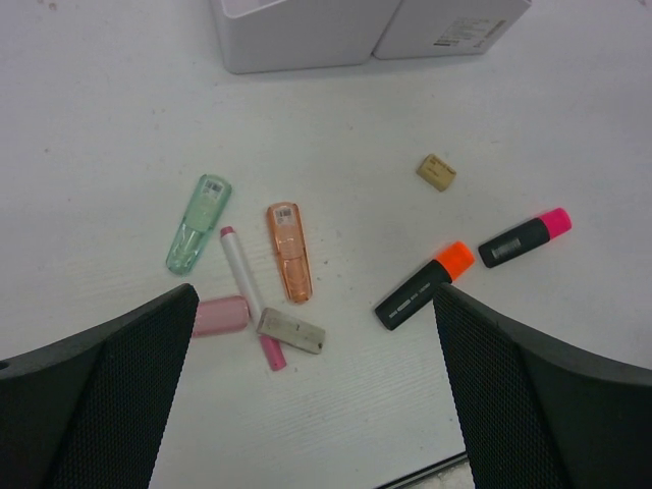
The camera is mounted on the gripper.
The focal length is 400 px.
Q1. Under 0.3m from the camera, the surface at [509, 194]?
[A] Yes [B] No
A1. B

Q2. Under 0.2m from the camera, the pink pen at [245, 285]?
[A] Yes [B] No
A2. B

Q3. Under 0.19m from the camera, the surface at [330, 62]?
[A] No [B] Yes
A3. A

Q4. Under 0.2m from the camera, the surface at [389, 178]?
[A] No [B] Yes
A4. A

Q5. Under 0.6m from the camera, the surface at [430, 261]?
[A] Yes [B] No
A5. A

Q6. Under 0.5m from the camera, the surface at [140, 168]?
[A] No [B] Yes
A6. B

